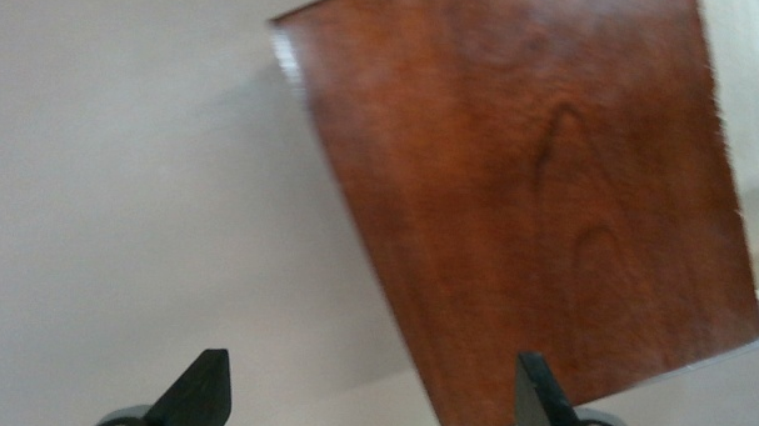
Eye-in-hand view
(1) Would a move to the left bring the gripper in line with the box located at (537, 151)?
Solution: no
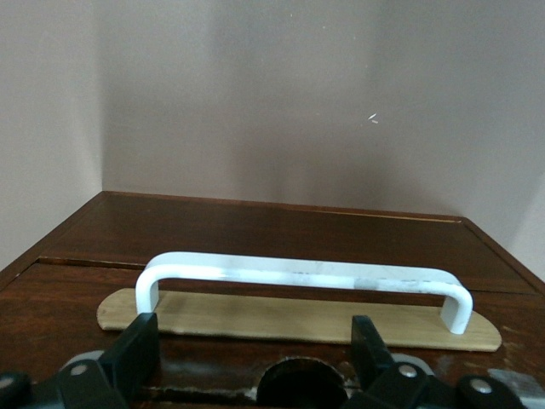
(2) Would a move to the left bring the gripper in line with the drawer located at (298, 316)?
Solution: no
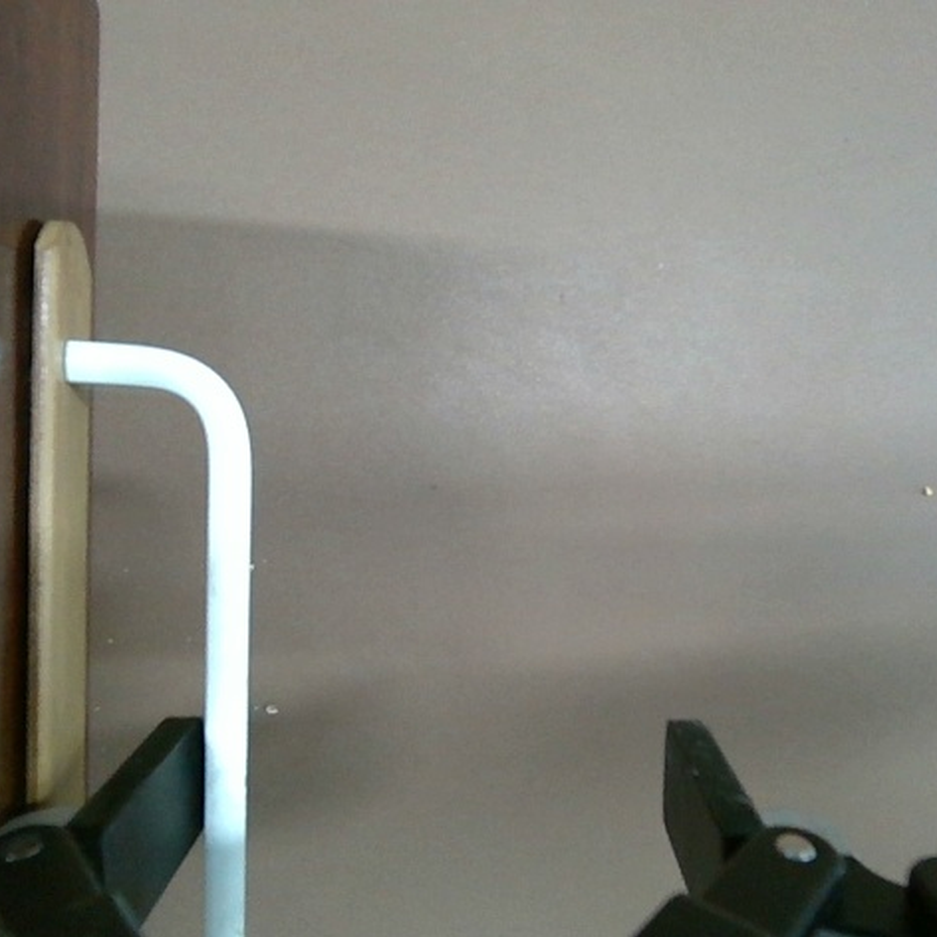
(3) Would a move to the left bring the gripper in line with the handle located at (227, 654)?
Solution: yes
